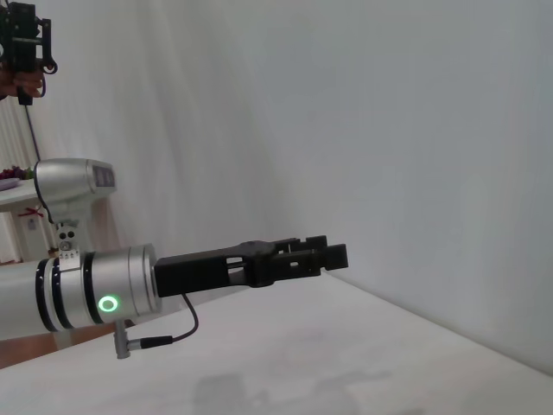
Operator: Estimate the distance that separates point (406, 103) and point (104, 298). Report lengths in metres.
Robot: 0.420 m
Operator: Point (63, 367) is how far from the camera, in metres?
Robot: 0.681 m
Operator: Is point (104, 298) or point (68, 32) the nearer one?
Robot: point (104, 298)
